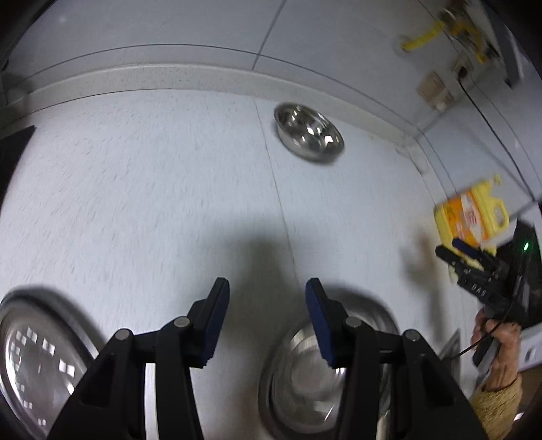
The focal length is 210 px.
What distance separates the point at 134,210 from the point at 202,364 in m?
0.19

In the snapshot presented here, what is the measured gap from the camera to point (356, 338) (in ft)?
0.21

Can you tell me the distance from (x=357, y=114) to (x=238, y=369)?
55.1 cm

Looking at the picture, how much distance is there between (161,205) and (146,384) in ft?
0.62

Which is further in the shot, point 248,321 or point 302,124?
point 302,124

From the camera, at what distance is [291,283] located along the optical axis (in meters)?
0.23

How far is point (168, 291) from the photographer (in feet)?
0.58

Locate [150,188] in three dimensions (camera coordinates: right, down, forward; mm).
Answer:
(-135, -46, 209)

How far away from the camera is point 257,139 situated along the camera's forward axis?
300mm

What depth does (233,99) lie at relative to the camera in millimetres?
325

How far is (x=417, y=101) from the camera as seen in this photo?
385 millimetres

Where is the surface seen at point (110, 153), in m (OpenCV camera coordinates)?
(-0.207, -0.099, 0.203)

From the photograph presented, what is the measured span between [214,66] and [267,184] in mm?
248

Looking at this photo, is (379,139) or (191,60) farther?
(379,139)

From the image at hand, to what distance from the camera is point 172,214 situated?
0.21 meters

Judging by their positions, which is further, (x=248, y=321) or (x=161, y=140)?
(x=161, y=140)

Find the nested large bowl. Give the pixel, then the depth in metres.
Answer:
(325, 382), 0.179 metres

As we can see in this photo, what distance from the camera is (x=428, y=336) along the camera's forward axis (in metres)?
0.28
